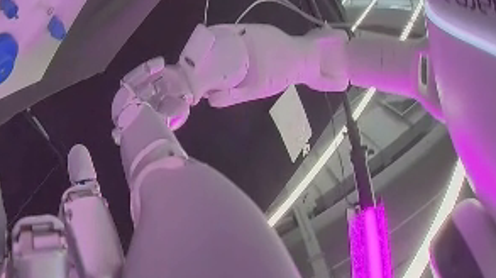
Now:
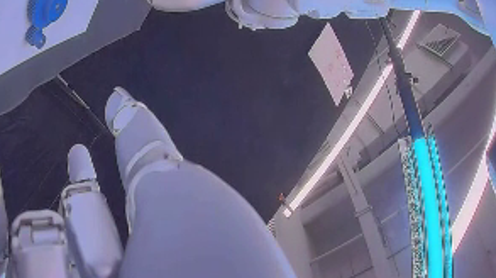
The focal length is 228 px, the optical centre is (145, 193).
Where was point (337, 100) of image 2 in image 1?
[294, 157]
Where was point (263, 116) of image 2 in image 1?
[219, 167]
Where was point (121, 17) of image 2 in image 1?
[81, 63]
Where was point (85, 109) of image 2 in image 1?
[45, 139]
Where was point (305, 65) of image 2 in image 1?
[266, 121]
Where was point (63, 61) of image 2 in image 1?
[15, 108]
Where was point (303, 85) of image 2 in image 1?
[262, 141]
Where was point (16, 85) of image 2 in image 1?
out of view
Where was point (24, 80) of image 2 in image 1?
out of view
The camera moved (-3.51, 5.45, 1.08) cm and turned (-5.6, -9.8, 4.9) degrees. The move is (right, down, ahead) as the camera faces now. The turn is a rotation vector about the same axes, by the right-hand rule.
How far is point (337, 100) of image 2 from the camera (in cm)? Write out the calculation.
Match in image 1: (294, 157)
Lens distortion: too large to triangulate
Estimated depth ~ 94.1 cm
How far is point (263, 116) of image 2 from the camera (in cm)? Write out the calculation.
Match in image 1: (219, 167)
Lens distortion: too large to triangulate
Estimated depth ~ 101.1 cm
